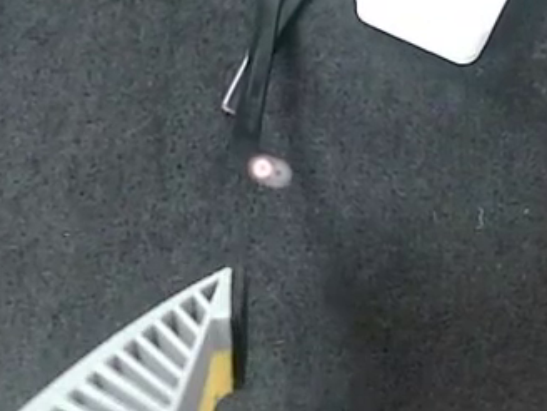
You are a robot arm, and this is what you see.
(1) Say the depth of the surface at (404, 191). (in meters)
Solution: That's 0.163 m.
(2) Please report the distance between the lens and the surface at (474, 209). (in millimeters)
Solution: That's 161 mm.
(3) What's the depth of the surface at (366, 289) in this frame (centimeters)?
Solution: I'd say 16.0 cm.
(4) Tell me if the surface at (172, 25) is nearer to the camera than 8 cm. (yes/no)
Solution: no
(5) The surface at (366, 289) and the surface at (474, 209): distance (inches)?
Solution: Close to 1.1 in.
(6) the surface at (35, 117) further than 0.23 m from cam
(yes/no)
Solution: no
